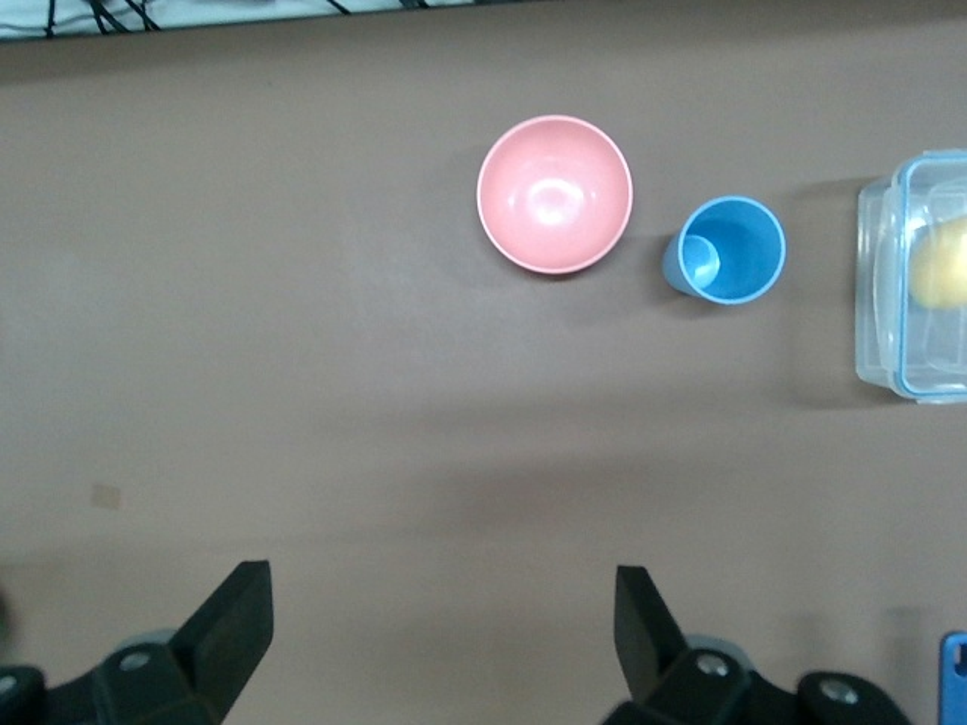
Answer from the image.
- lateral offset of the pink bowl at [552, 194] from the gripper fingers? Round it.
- 3 inches to the right.
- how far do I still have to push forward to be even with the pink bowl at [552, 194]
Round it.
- I'd say 16 inches.
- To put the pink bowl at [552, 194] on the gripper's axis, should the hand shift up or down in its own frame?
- The gripper should go up.
